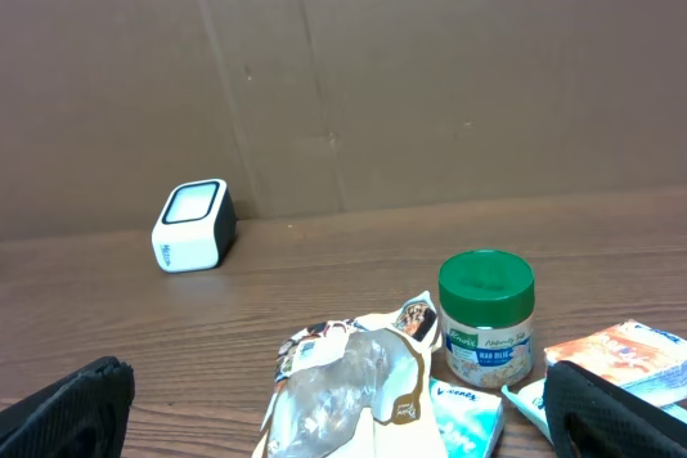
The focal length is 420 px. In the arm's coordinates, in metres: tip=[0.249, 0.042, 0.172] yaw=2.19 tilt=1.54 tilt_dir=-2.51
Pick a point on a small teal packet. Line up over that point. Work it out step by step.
Small teal packet: at (468, 411)
Spot straight below the gripper: below the image
Offset right in the image ≈ 0.048 m
Offset up in the image ≈ 0.114 m
Image right, in the arm's axes = (cos(yaw), sin(yaw)) = (cos(2.19), sin(2.19)) = (-0.580, 0.814)
Image up, in the arm's axes = (-sin(yaw), cos(yaw)) = (-0.814, -0.580)
Move = offset right × image right + offset up × image up = 0.048 × (-0.580, 0.814) + 0.114 × (-0.814, -0.580) = (-0.121, -0.027) m
Target = tip + move = (0.249, 0.042) + (-0.121, -0.027) = (0.128, 0.015) m
Length of the move = √((-0.121)² + (-0.027)²) = 0.124 m
Lined up before the move (within 0.02 m)? 0.124 ≥ 0.02, so no
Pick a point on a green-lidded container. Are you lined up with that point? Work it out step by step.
Green-lidded container: at (485, 275)
Spot straight below the gripper: below the image
Offset right in the image ≈ 0.078 m
Offset up in the image ≈ 0.179 m
Image right, in the arm's axes = (cos(yaw), sin(yaw)) = (cos(2.19), sin(2.19)) = (-0.580, 0.814)
Image up, in the arm's axes = (-sin(yaw), cos(yaw)) = (-0.814, -0.580)
Move = offset right × image right + offset up × image up = 0.078 × (-0.580, 0.814) + 0.179 × (-0.814, -0.580) = (-0.191, -0.040) m
Target = tip + move = (0.249, 0.042) + (-0.191, -0.040) = (0.058, 0.002) m
Length of the move = √((-0.191)² + (-0.040)²) = 0.195 m
Lined up (within 0.02 m)? 0.195 ≥ 0.02, so no
